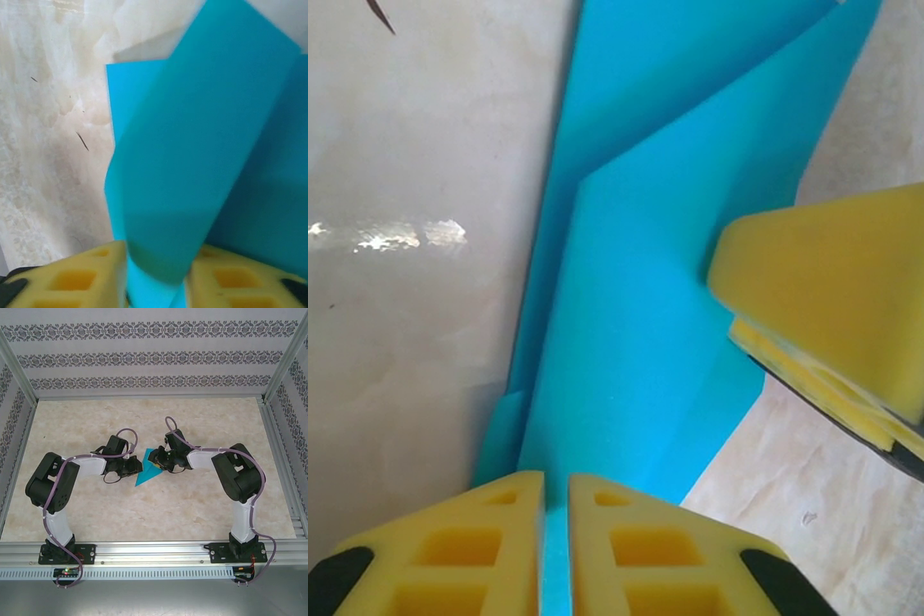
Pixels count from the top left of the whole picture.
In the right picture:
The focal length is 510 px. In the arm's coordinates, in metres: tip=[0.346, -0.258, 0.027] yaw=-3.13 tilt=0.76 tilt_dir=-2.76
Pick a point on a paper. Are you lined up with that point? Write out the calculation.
Paper: pixel (652, 295)
Spot straight below the gripper: (530, 479)
Offset right in the image ≈ 0.034 m
Offset up in the image ≈ 0.034 m
Image right, in the arm's axes = (cos(yaw), sin(yaw)) = (cos(-3.13), sin(-3.13)) = (-1.000, -0.012)
Image up, in the arm's axes = (-sin(yaw), cos(yaw)) = (0.012, -1.000)
Move = offset right × image right + offset up × image up = 0.034 × (-1.000, -0.012) + 0.034 × (0.012, -1.000) = (-0.034, -0.034) m
Target = tip + move = (0.346, -0.258) + (-0.034, -0.034) = (0.312, -0.292) m
Distance to move = √((-0.034)² + (-0.034)²) = 0.048 m
Lined up (within 0.02 m)? 0.048 ≥ 0.02, so no
